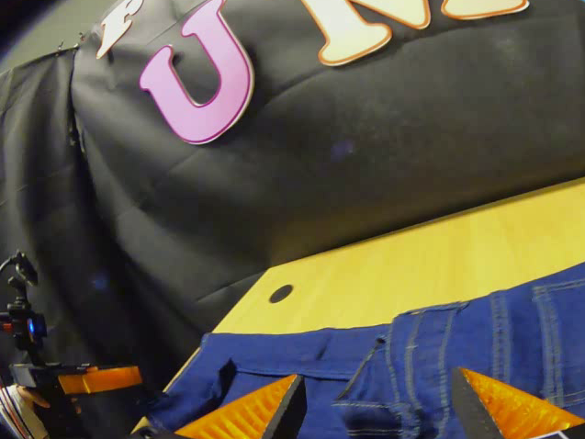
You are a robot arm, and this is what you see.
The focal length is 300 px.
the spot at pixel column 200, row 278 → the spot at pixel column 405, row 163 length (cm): 65.1
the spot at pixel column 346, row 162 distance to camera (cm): 47.1
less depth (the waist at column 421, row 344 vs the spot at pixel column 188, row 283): waist at column 421, row 344
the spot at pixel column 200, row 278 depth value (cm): 80.8
